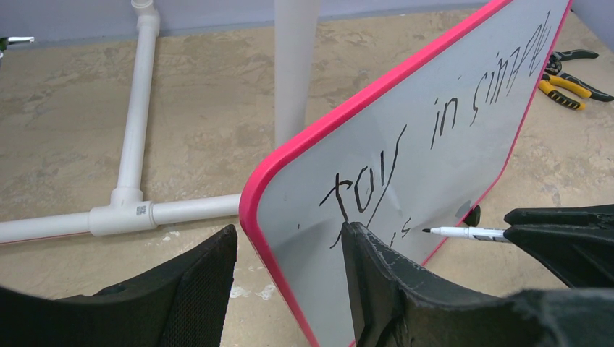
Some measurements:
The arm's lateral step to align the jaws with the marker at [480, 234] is 14 centimeters to the right.
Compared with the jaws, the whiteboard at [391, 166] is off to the right.
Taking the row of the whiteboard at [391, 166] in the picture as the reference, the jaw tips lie below it.
